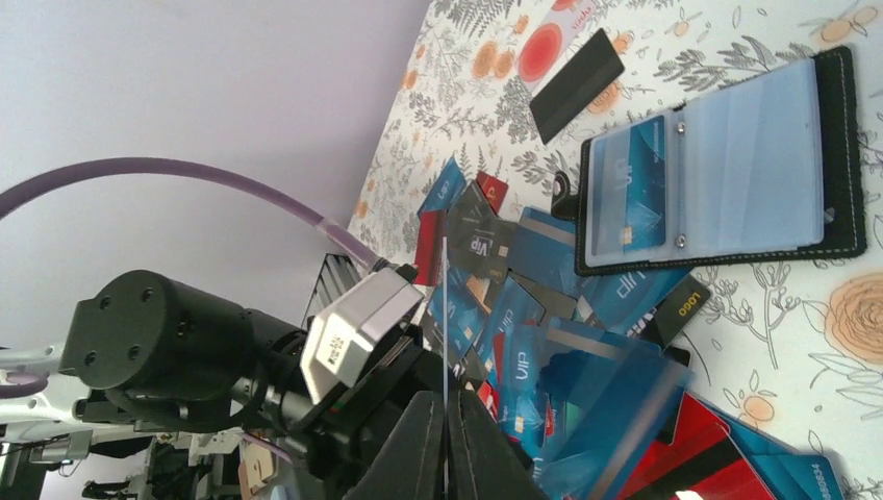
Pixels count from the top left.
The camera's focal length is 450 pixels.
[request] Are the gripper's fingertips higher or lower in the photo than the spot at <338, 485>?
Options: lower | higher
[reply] higher
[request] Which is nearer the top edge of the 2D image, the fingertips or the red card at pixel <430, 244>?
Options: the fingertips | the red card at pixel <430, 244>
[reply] the red card at pixel <430, 244>
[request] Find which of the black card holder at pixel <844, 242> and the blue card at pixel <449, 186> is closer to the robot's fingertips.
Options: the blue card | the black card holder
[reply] the black card holder
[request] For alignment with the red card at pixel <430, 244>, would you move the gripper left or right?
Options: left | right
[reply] left
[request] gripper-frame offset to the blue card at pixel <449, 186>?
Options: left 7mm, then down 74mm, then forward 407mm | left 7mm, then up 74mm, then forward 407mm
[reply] left 7mm, then down 74mm, then forward 407mm
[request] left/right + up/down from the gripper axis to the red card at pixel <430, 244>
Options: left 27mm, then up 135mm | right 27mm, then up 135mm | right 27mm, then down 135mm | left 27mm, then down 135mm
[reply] left 27mm, then down 135mm
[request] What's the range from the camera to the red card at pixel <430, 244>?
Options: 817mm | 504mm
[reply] 504mm
